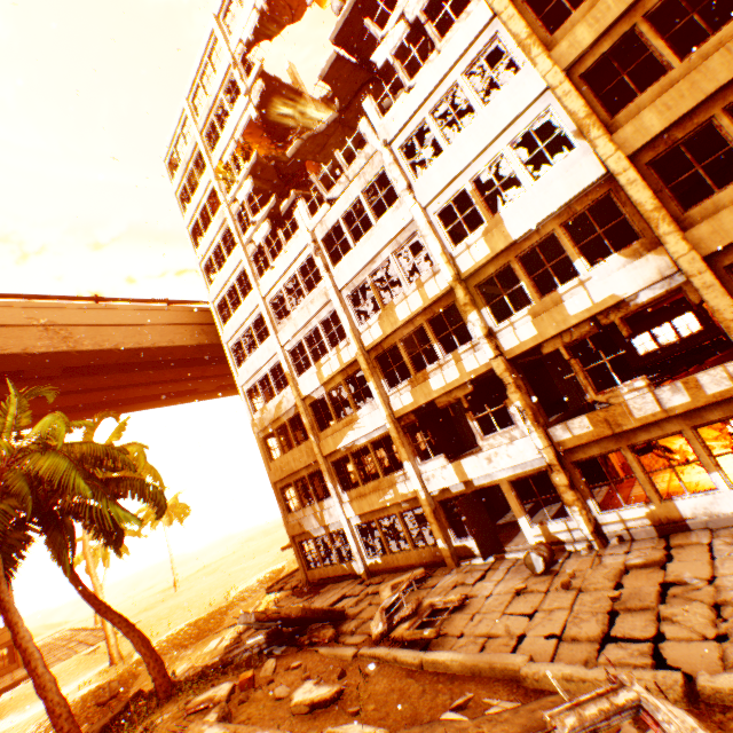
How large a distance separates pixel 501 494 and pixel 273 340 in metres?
13.5

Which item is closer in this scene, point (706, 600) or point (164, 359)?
point (706, 600)

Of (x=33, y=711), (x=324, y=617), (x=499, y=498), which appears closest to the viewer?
(x=324, y=617)

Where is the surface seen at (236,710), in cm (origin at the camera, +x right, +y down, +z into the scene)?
(-304, 804, 856)

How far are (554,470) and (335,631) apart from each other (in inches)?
330

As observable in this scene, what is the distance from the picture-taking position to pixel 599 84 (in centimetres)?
1105

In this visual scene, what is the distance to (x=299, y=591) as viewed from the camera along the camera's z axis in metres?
18.8

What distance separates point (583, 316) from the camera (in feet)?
32.3

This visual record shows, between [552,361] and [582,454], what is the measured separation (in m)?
5.24

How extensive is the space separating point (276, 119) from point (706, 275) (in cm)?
2517

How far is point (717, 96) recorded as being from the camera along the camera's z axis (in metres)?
7.90

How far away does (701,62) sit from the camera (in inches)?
316

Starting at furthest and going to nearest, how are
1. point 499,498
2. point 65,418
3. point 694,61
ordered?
1. point 499,498
2. point 65,418
3. point 694,61

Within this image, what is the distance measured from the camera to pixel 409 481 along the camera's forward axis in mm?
14258

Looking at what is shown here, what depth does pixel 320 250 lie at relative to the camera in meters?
16.5

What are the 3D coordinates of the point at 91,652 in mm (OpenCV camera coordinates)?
(-19282, 20004, 25656)

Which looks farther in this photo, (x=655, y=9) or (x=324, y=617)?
(x=324, y=617)

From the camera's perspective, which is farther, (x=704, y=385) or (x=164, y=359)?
(x=164, y=359)

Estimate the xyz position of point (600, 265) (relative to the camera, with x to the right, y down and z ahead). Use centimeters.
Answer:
(613, -265, 959)

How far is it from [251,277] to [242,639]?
17280 mm

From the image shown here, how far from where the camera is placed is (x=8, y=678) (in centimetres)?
2766

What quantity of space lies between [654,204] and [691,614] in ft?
27.7

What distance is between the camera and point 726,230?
7.91m
